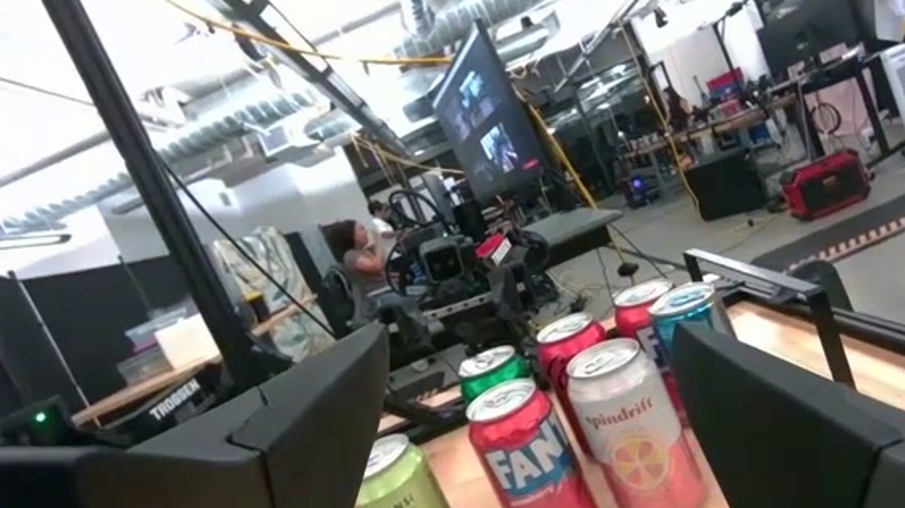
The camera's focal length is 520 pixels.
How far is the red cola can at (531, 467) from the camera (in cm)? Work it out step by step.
Real span ≈ 6.1 cm
Edge pixels: (493, 486), (572, 448)
Apparent span = √((572 − 493)² + (486 − 448)²) = 88 px
Distance = focal length × real span ÷ apparent span = 520 × 6.1 ÷ 88 = 36.0 cm
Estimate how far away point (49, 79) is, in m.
3.301
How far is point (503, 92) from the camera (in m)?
1.133
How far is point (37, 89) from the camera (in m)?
3.237
